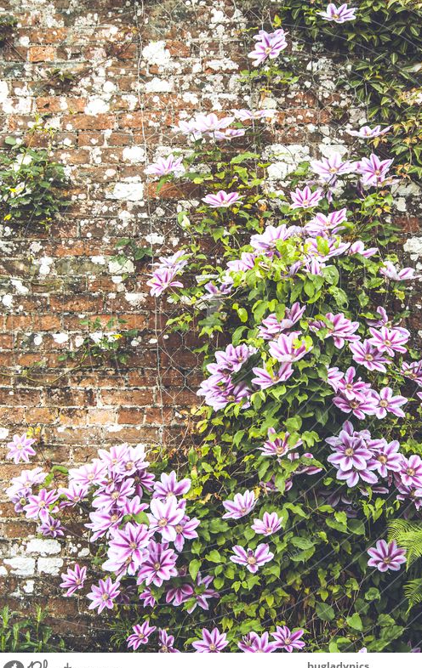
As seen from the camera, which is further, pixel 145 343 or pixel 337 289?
pixel 145 343

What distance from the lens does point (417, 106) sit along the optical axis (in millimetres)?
2356

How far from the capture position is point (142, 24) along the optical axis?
245cm

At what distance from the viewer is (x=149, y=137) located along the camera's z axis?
8.02 feet

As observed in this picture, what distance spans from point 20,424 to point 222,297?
1.12m

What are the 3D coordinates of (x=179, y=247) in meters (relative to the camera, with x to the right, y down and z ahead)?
(-0.15, -0.40, 2.42)

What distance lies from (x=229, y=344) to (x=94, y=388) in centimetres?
68

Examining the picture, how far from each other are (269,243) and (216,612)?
1.54m

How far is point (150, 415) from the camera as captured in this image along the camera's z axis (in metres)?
2.39

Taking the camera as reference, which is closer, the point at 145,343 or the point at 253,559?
the point at 253,559

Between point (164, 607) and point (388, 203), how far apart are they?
2016 mm

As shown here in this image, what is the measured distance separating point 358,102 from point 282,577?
2.11 metres

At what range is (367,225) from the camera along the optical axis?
2285 millimetres

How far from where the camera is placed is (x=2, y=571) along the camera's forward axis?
239 centimetres

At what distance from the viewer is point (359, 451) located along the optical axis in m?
1.97

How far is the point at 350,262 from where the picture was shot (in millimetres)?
2221

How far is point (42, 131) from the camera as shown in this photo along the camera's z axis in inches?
97.4

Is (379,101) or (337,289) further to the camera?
(379,101)

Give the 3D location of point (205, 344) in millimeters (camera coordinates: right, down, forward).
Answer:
(-25, 48, 2334)

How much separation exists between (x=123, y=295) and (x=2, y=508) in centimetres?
114

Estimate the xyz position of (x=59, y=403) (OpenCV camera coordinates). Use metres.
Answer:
(-0.70, 0.32, 2.44)
